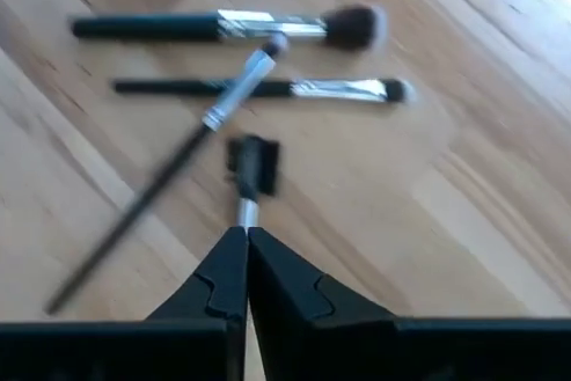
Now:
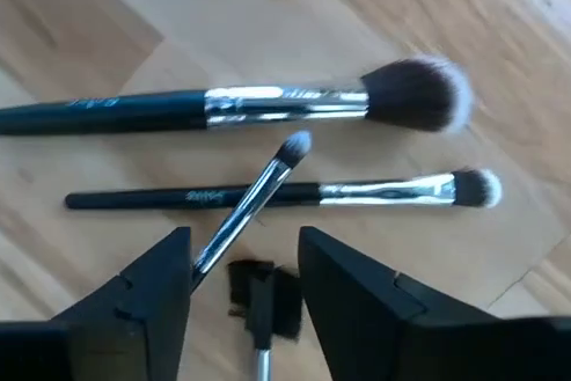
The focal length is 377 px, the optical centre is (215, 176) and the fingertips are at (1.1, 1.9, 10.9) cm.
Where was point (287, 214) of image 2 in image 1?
[270, 105]
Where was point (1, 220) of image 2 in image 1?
[61, 103]
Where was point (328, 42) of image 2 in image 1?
out of view
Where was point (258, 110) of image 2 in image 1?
[254, 31]
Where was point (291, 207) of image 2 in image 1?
[272, 99]
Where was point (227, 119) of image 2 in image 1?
[232, 35]
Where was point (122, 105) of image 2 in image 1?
[163, 20]
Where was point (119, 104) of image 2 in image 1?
[161, 19]
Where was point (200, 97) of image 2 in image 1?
[216, 16]
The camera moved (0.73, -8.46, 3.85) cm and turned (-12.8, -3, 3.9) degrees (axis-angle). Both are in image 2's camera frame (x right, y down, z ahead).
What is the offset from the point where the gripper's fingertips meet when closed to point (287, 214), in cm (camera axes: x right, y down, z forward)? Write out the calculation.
Same point in image 1: (270, 105)
Lens distortion: small
With the camera's turn undone = (270, 105) rotated by (12.8, 3, -3.9) degrees = (287, 7)
Parallax in y = 7 - 214 = -207 px
Pixels from centre = 7 - 176 = -169 px
Depth = (focal length * move down - pixels from centre * move ahead) / parallax = (377 * (-8.46) - (-169) * 3.85) / (-207) = (-3189.42 - (-650.65)) / (-207) = -2538.77 / (-207) = 12.3 cm
Right of the camera = (x - centre x) * depth / focal length = (287 - 215) * 12.3 / 377 = 2.3 cm
Down from the camera = (y - centre y) * depth / focal length = (214 - 176) * 12.3 / 377 = 1.2 cm
Offset = (right, down, depth) - fingertips = (2.3, 1.2, 12.3) - (1.1, 1.9, 10.9) = (1.2, -0.7, 1.4) cm
Is that point where the fingertips would close? no
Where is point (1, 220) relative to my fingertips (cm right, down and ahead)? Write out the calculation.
Same point in image 1: (61, 103)
Lens distortion: small
With the camera's turn undone = (61, 103) rotated by (12.8, 3, -3.9) degrees = (66, 24)
Parallax in y = 24 - 220 = -196 px
Pixels from centre = 24 - 176 = -152 px
Depth = (focal length * move down - pixels from centre * move ahead) / parallax = (377 * (-8.46) - (-152) * 3.85) / (-196) = (-3189.42 - (-585.2)) / (-196) = -2604.22 / (-196) = 13.3 cm
Right of the camera = (x - centre x) * depth / focal length = (1 - 215) * 13.3 / 377 = -7.5 cm
Down from the camera = (y - centre y) * depth / focal length = (220 - 176) * 13.3 / 377 = 1.6 cm
Offset = (right, down, depth) - fingertips = (-7.5, 1.6, 13.3) - (1.1, 1.9, 10.9) = (-8.6, -0.3, 2.4) cm
Is that point where the fingertips would close? no
